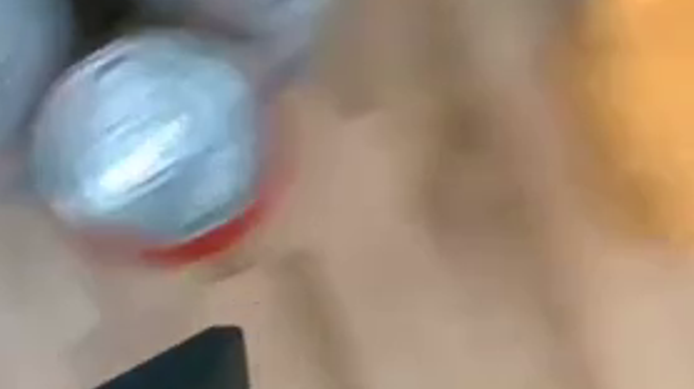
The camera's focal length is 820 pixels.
the can tops span across: 2.2 in
the can tops observed depth: 8.0 in
